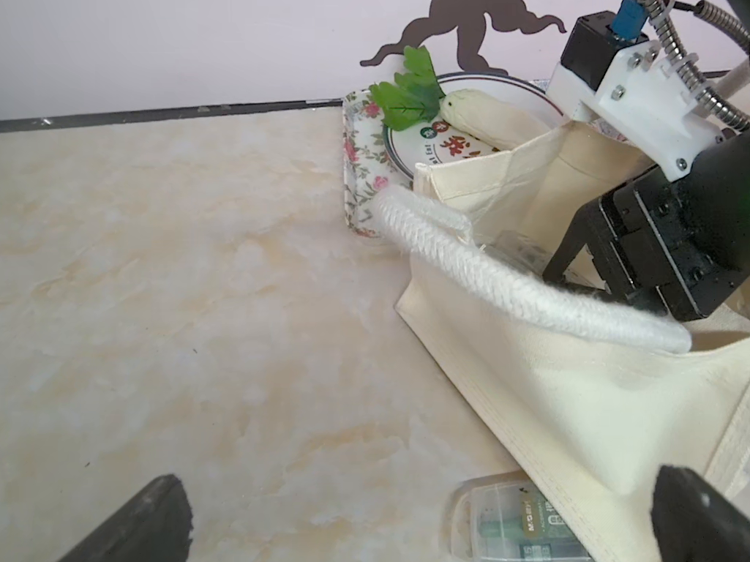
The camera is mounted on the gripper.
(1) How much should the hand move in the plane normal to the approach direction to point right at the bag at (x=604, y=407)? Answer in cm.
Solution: right: 9.1 cm / down: 8.9 cm
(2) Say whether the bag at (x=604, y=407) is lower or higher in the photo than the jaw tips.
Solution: higher
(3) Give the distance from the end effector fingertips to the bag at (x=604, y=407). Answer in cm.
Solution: 16.9 cm
